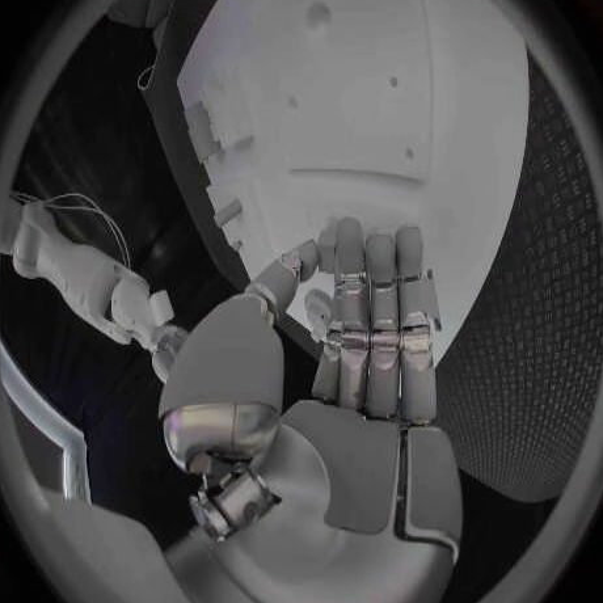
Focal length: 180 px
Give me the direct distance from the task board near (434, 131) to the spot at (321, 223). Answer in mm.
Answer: They're about 101 mm apart.
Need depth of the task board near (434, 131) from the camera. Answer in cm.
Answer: Around 6 cm.
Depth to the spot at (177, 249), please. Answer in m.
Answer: It's roughly 0.99 m from the lens.
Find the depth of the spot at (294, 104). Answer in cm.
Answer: That's 10 cm.
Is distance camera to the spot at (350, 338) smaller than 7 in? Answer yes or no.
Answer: Yes
